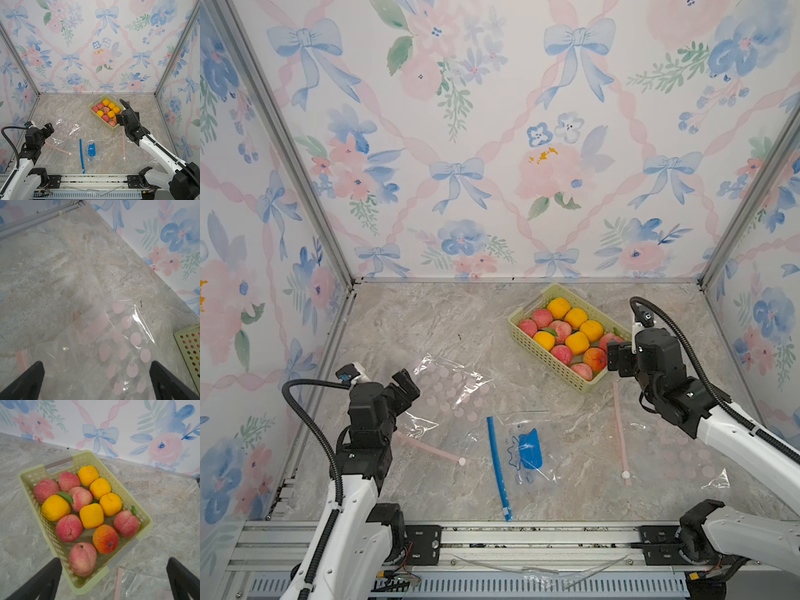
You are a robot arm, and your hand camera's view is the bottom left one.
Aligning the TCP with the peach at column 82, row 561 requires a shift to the left.
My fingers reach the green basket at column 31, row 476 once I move 22.3 cm left, 0.8 cm up and 22.5 cm forward.
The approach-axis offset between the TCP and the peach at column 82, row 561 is 9.1 cm.
